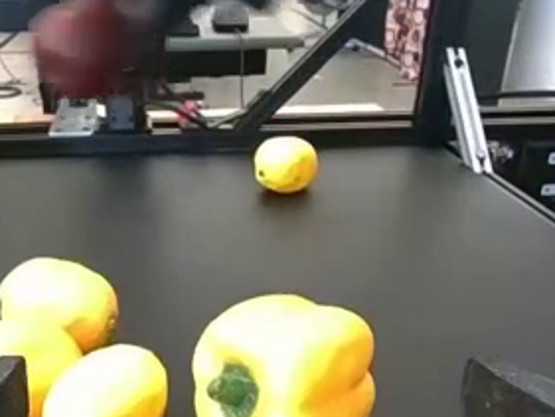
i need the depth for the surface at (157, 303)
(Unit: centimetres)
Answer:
43.5
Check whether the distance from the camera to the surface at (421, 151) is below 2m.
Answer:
Yes.
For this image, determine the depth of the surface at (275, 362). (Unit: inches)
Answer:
10.8
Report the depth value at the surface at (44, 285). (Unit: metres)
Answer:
0.342
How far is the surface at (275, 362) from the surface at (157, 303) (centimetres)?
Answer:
18.0
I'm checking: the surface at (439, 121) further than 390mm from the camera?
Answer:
Yes.
